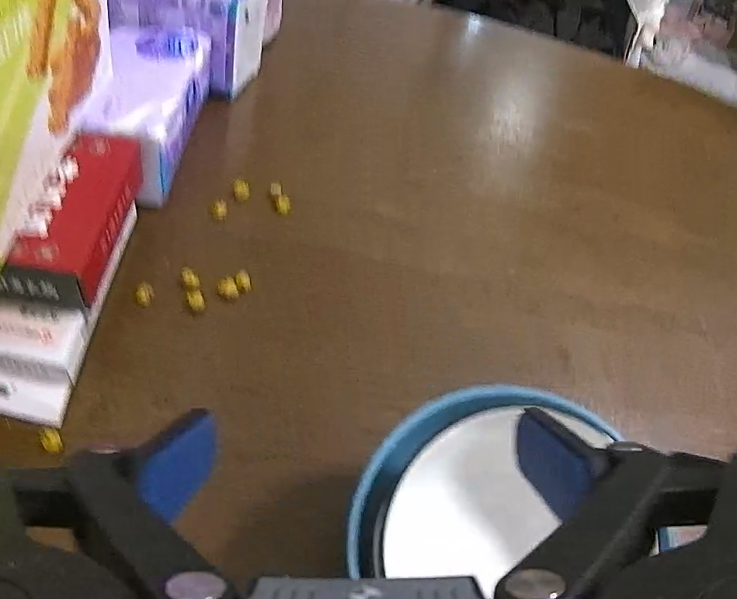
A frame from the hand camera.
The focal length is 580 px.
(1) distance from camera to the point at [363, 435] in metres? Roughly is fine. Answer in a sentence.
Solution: The z-distance from the camera to the point at [363, 435] is 0.31 m.
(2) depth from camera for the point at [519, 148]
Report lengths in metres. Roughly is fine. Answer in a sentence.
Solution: The point at [519, 148] is at a depth of 0.51 m.
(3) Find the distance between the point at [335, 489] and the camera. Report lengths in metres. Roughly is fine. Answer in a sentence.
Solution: The z-distance from the camera to the point at [335, 489] is 0.29 m.
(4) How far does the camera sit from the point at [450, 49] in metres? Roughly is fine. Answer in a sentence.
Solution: The point at [450, 49] is at a depth of 0.61 m.
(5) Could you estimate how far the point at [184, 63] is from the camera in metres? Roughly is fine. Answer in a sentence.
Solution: The camera sees the point at [184, 63] at a depth of 0.38 m.
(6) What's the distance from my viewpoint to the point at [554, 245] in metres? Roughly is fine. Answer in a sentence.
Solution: The point at [554, 245] has a depth from the camera of 0.44 m.
